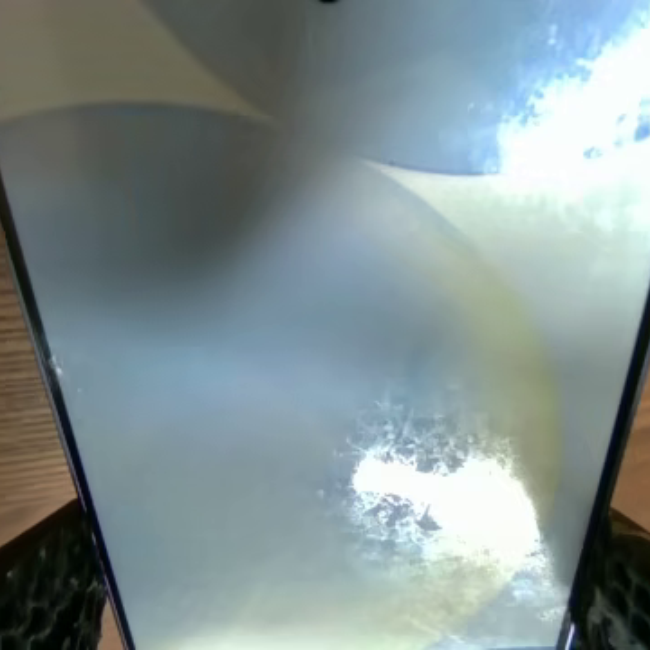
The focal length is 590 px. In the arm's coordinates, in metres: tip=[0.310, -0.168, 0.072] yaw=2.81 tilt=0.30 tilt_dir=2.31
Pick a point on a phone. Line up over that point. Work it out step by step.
Phone: at (342, 197)
Spot straight below the gripper: (347, 534)
Error right in the image ≈ -0.001 m
Error up in the image ≈ 0.058 m
Image right, in the arm's axes = (cos(yaw), sin(yaw)) = (cos(2.81), sin(2.81)) = (-0.946, 0.326)
Image up, in the arm's axes = (-sin(yaw), cos(yaw)) = (-0.326, -0.946)
Move = error right × image right + error up × image up = -0.001 × (-0.946, 0.326) + 0.058 × (-0.326, -0.946) = (-0.018, -0.055) m
New position = tip + move = (0.310, -0.168) + (-0.018, -0.055) = (0.292, -0.223) m
Distance to move = √((-0.018)² + (-0.055)²) = 0.058 m
Lined up before the move (within 0.02 m)? 0.058 ≥ 0.02, so no
